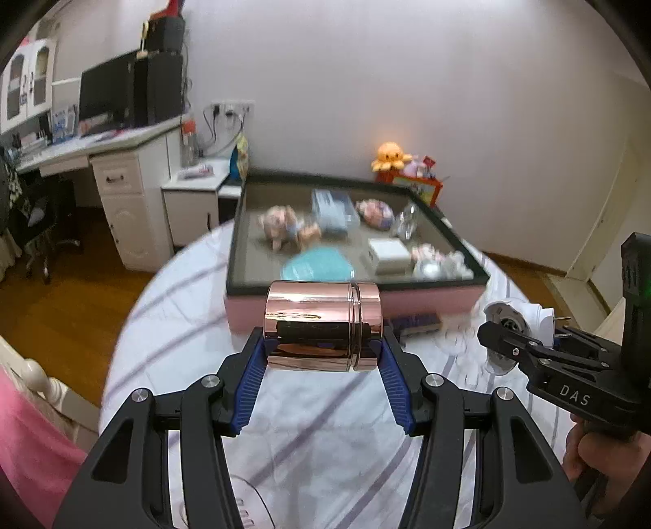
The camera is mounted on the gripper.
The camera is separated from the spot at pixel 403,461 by 14.2 centimetres.
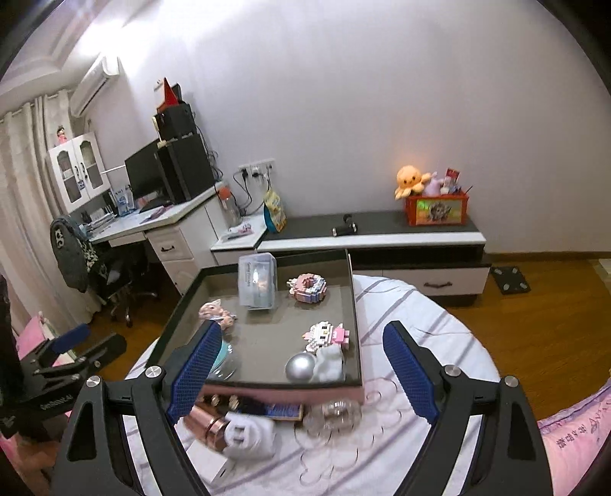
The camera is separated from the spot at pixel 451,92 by 80.3 centimetres.
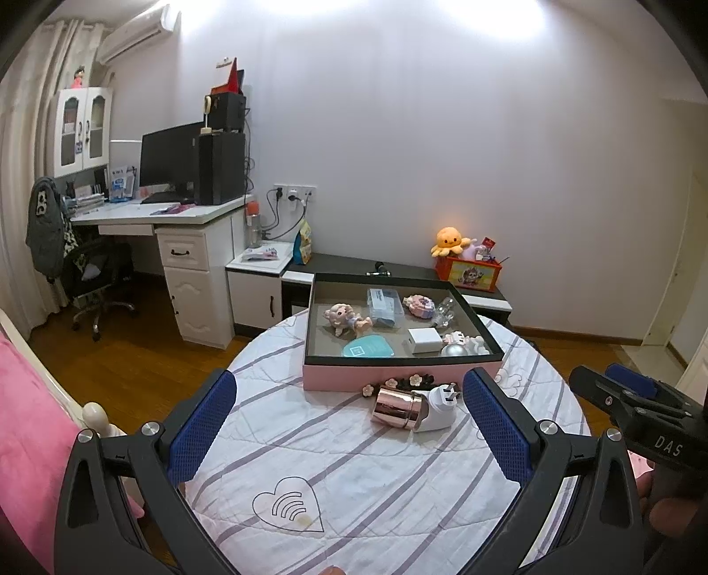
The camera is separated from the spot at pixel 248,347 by 40.0 centimetres.
